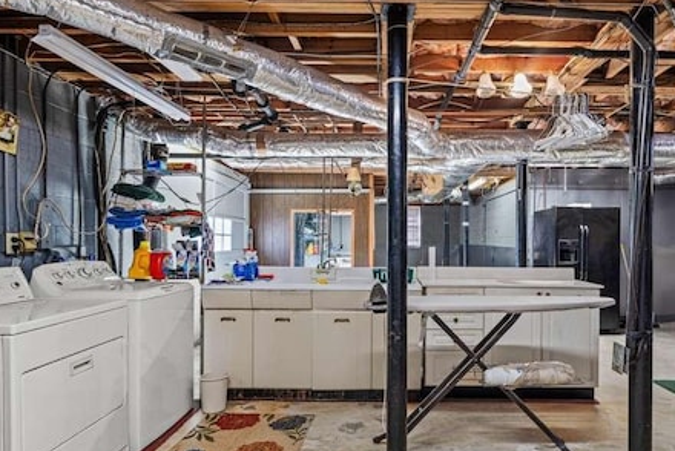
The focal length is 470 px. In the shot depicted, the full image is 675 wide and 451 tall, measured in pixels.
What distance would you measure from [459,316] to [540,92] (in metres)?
1.96

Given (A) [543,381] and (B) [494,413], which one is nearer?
(A) [543,381]

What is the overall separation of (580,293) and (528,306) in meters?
1.58

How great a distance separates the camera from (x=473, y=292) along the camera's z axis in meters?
3.47

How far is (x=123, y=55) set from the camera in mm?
3490

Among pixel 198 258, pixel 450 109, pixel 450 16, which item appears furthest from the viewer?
pixel 450 109

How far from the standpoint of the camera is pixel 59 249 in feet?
11.4

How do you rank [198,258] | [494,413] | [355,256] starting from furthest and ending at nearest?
[355,256] → [198,258] → [494,413]

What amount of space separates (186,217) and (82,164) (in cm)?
90

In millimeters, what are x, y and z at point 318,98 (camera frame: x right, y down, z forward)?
(-105, -795, 3075)

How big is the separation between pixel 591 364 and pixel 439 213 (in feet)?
25.8

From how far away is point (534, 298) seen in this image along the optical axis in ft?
7.87

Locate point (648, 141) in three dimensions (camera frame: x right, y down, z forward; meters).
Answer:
(1.47, -0.40, 2.09)

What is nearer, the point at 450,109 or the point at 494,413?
the point at 494,413

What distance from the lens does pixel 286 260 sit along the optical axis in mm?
9108

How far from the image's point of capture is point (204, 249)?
373 centimetres

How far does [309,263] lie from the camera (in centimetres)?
907

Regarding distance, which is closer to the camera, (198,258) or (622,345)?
(622,345)

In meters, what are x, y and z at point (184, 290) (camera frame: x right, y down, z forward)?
(-1.01, 0.45, 3.29)

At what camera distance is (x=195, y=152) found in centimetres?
484

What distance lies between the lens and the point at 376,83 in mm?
3955

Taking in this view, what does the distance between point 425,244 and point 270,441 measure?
28.3 ft

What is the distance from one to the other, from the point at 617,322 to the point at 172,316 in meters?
5.45
